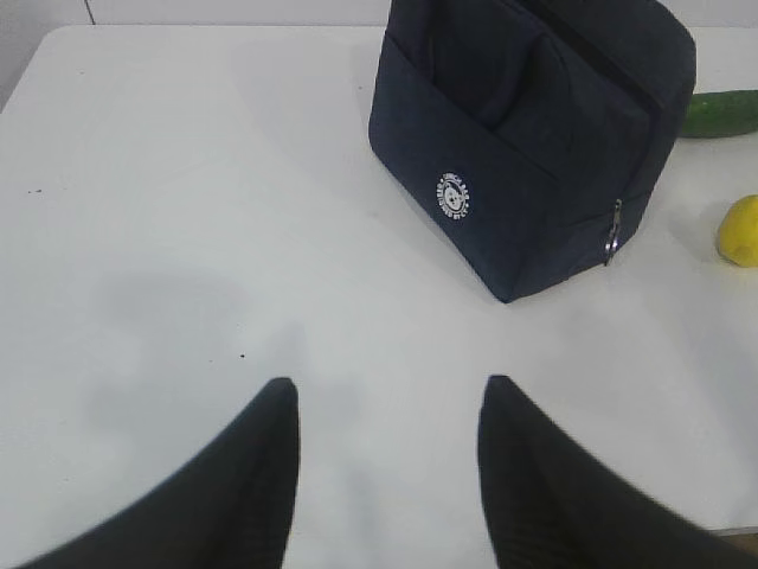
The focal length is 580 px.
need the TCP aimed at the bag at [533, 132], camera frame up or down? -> up
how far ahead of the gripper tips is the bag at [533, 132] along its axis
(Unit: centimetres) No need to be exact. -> 26
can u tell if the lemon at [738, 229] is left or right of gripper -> right
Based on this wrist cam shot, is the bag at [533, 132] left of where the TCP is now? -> No.
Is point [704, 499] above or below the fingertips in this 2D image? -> Below.
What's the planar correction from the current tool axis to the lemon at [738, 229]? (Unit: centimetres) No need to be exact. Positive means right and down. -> (28, 6)
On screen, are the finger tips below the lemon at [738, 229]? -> Yes.
